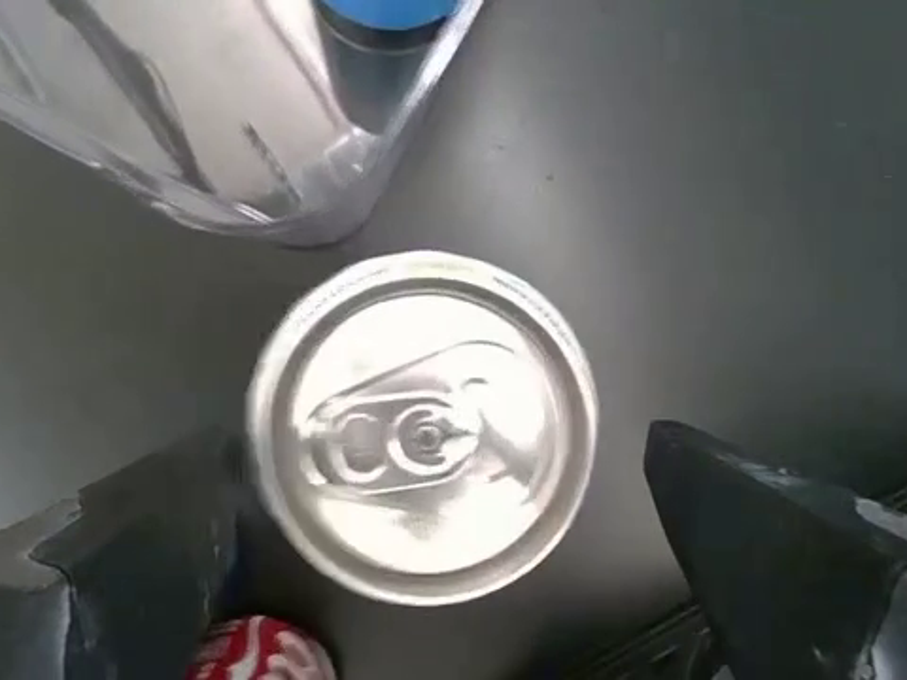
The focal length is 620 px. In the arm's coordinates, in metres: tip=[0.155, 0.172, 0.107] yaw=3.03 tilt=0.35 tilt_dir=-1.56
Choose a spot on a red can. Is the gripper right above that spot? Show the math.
Red can: at (254, 650)
Spot straight below the gripper: (432, 390)
Error right in the image ≈ -0.056 m
Error up in the image ≈ -0.082 m
Image right, in the arm's axes = (cos(yaw), sin(yaw)) = (cos(3.03), sin(3.03)) = (-0.994, 0.111)
Image up, in the arm's axes = (-sin(yaw), cos(yaw)) = (-0.111, -0.994)
Move = error right × image right + error up × image up = -0.056 × (-0.994, 0.111) + (-0.082) × (-0.111, -0.994) = (0.065, 0.075) m
New position = tip + move = (0.155, 0.172) + (0.065, 0.075) = (0.220, 0.247) m
Distance to move = √(0.065² + 0.075²) = 0.099 m
Lined up (within 0.02 m)? 0.099 ≥ 0.02, so no
